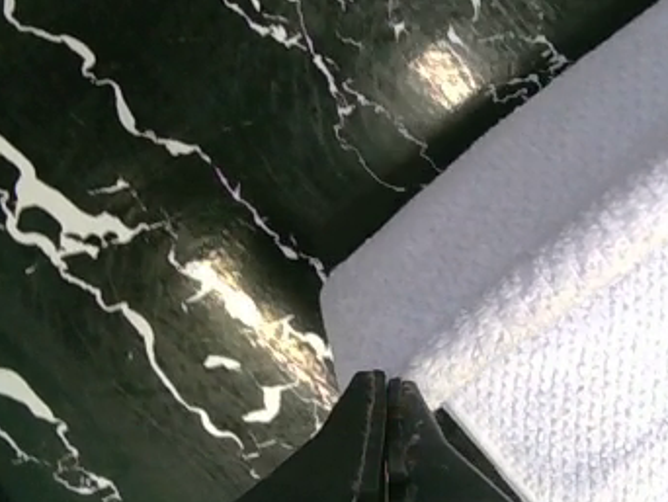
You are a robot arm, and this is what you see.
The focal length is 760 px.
Compute the depth of pixel x=65, y=305 in camera coordinates. [centimetres] Leave out the unit. 23.8
How far does pixel x=411, y=461 lie from the point of view of this shot? [centimetres] Leave out the unit. 9.5
How far back from the lens is pixel x=200, y=413? [centimetres] Leave out the unit. 24.8
how far between pixel x=631, y=69 and pixel x=411, y=461
[centimetres] Leave out the unit. 14.6
